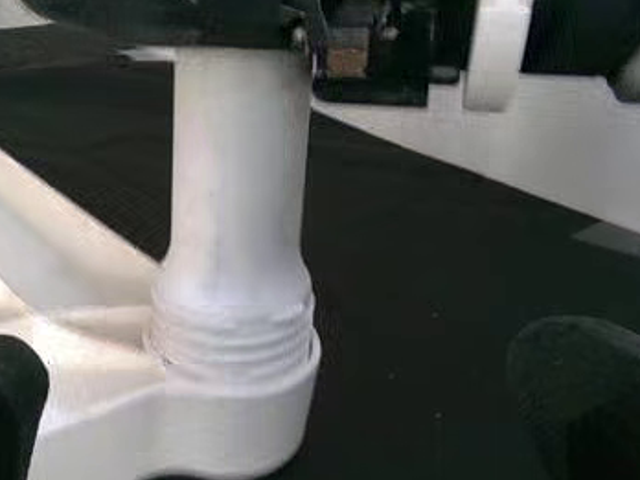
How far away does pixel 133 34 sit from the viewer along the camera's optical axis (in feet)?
0.574

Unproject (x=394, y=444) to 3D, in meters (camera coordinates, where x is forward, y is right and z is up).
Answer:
(0.272, 0.026, -0.072)

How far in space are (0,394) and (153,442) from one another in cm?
15.8

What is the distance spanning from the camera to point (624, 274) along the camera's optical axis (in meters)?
0.431

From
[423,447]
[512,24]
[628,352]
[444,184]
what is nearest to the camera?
[628,352]

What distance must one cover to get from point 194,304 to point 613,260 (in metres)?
0.299

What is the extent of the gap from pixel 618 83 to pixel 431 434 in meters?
0.147

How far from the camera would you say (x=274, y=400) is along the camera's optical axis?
0.232 meters

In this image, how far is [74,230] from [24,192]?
0.180 ft

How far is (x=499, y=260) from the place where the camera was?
426 mm

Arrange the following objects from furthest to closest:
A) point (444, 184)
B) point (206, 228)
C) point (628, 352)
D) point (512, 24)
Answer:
point (444, 184), point (206, 228), point (512, 24), point (628, 352)

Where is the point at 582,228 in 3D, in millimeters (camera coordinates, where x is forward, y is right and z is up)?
(482, 156, 6)

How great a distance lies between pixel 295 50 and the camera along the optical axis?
17.9 cm

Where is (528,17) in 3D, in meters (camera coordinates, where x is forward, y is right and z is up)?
(0.163, 0.042, 0.045)

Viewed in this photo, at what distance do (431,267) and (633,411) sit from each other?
0.329 meters

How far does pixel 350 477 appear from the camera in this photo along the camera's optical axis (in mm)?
254

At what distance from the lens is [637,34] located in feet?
0.551

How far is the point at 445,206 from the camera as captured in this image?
0.491 metres

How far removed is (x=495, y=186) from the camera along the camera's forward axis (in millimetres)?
534

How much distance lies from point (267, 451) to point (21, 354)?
0.161 metres

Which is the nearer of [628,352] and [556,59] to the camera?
[628,352]

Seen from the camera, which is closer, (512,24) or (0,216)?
(512,24)

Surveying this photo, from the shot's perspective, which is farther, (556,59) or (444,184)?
(444,184)
